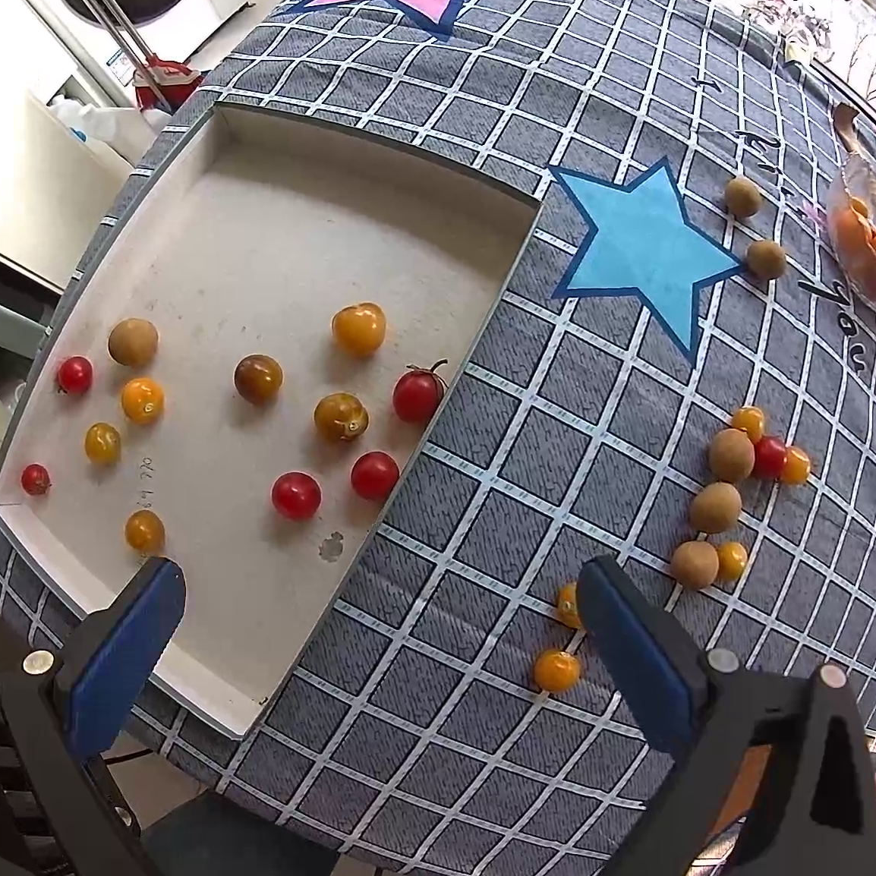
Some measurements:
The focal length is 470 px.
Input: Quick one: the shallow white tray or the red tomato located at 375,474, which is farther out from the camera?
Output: shallow white tray
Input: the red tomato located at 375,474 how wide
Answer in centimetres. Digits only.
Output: 2.0
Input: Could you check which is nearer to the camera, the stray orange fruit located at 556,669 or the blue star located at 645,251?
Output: stray orange fruit
